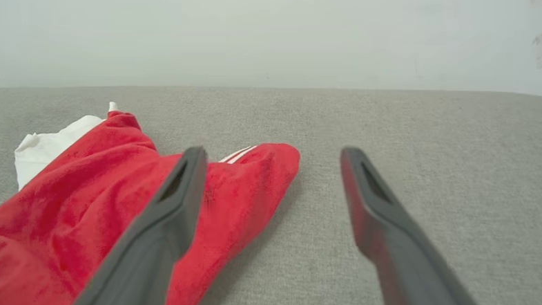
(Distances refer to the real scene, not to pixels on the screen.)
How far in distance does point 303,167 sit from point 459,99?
0.258m

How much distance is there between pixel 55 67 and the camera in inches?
28.29

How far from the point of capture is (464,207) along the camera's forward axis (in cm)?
27.7

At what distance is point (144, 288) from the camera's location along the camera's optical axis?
0.222 ft

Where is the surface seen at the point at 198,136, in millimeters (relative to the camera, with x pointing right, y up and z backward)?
(-80, 18, -372)

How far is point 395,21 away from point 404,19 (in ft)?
0.048

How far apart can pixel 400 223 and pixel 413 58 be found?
0.601m

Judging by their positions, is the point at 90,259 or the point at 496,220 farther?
the point at 496,220

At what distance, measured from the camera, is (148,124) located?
0.400 meters

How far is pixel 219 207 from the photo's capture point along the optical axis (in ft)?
0.749

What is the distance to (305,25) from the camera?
59.3 centimetres

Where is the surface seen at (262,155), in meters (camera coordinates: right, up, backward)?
(-0.008, -0.002, -0.274)

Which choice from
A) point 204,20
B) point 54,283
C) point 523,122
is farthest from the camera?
point 204,20

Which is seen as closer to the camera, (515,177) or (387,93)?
(515,177)

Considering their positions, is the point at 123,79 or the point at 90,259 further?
the point at 123,79

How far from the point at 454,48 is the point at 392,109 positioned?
27.6 centimetres

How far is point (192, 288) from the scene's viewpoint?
19.7cm

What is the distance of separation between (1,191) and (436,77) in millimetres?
663

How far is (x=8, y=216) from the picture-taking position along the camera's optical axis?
0.229 metres

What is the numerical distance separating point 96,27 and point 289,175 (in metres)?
0.587

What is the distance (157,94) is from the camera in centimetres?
48.1

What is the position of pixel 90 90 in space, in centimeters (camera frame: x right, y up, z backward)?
(-28.0, 9.7, -51.5)

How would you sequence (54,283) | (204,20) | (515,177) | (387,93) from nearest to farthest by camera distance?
(54,283), (515,177), (387,93), (204,20)
